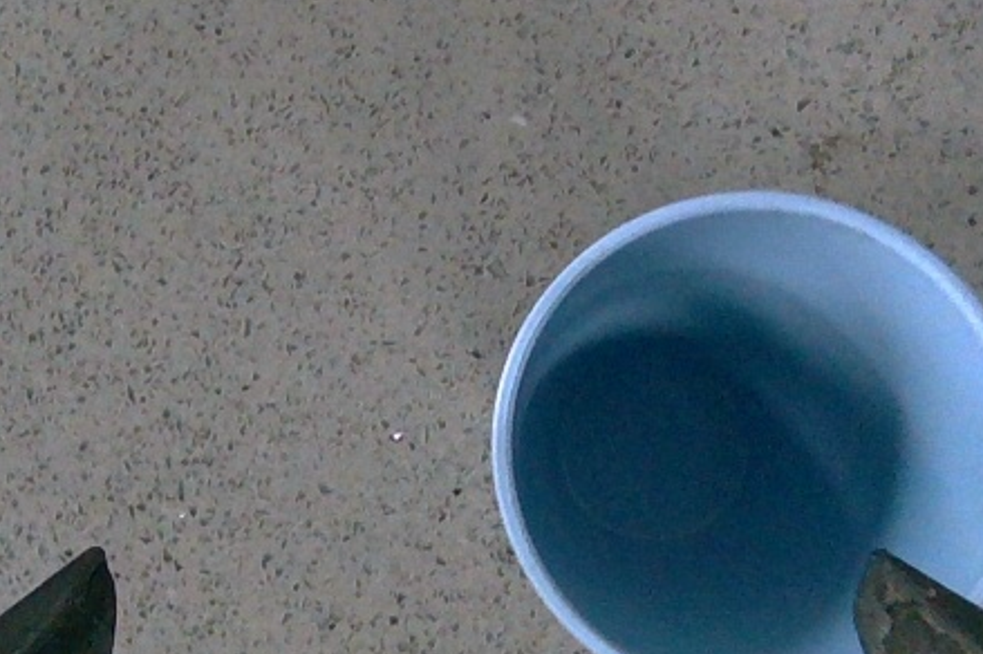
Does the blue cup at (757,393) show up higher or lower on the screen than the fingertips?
higher
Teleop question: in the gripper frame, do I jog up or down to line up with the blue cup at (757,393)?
down
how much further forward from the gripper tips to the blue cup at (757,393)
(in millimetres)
about 117 mm
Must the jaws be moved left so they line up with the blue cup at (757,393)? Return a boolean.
false
